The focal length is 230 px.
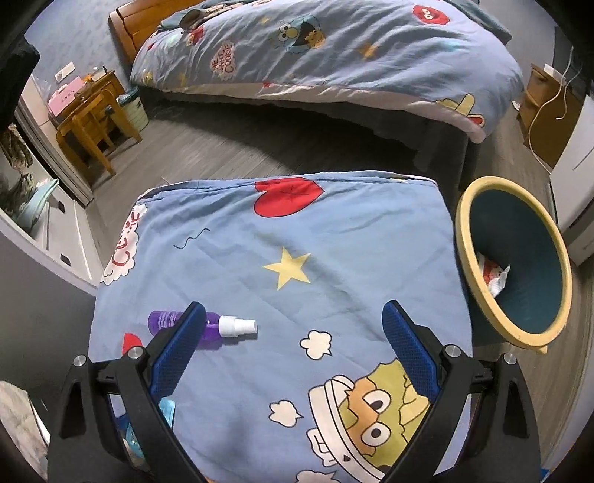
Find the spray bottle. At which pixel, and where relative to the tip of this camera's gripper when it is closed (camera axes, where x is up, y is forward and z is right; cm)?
[223,327], offset (-4.7, 8.0, -7.1)

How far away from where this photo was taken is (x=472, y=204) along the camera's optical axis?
25.0 centimetres

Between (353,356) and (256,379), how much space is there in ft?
0.33

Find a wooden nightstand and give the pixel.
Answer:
(545, 111)

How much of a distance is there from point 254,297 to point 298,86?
0.50m

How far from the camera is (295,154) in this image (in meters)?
0.70

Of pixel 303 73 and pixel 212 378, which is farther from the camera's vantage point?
pixel 303 73

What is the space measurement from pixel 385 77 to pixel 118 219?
0.96 m

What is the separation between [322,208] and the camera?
28.5cm

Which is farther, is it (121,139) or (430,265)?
(121,139)

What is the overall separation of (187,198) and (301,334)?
25.2 cm

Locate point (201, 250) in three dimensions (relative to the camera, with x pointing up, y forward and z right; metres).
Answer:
(-0.010, 0.283, -0.122)

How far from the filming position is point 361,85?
1.146ft

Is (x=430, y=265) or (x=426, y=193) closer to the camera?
(x=430, y=265)

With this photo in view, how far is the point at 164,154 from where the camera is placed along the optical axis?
854 mm

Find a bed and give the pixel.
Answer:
[334,48]

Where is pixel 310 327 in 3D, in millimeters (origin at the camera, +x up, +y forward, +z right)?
(-85, 220, 17)

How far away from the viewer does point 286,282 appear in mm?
248

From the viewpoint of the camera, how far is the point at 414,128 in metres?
0.40

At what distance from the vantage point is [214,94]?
732 millimetres
